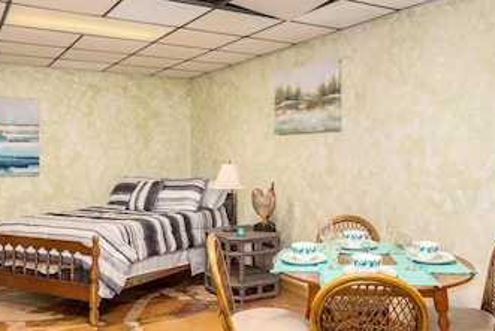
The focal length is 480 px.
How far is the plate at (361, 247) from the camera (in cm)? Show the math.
Edge pixels: (340, 246), (378, 246)
True span ≈ 22.3 cm
Span in pixels = 378 - 340 = 38 px
Depth = focal length * true span / span in pixels = 480 * 22.3 / 38 = 281.7 cm
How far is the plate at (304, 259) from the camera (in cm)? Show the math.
Edge pixels: (278, 257), (326, 259)
True span ≈ 25.4 cm
Span in pixels = sqrt((326 - 278)^2 + (259 - 257)^2) = 48 px
Depth = focal length * true span / span in pixels = 480 * 25.4 / 48 = 254.0 cm
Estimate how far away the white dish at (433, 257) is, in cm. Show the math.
Edge pixels: (410, 257), (456, 257)
True span ≈ 24.0 cm
Span in pixels = 456 - 410 = 46 px
Depth = focal length * true span / span in pixels = 480 * 24.0 / 46 = 250.4 cm
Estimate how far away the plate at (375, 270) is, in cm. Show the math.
Edge pixels: (343, 268), (397, 271)
True span ≈ 25.3 cm
Span in pixels = sqrt((397 - 343)^2 + (271 - 268)^2) = 54 px
Depth = focal length * true span / span in pixels = 480 * 25.3 / 54 = 224.9 cm
